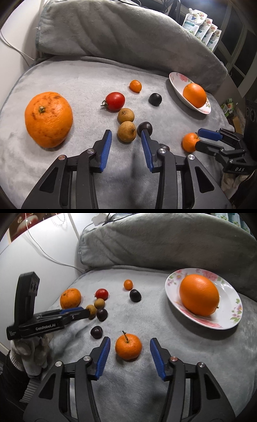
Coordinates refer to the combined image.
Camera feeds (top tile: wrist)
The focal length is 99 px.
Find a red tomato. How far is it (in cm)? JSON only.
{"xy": [115, 101], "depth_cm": 15.5}
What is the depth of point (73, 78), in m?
0.190
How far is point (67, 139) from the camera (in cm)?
11.4
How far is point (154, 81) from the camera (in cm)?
27.3
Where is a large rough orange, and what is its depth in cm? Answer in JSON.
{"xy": [48, 119], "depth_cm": 7.9}
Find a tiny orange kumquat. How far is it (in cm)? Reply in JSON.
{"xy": [136, 86], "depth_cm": 20.9}
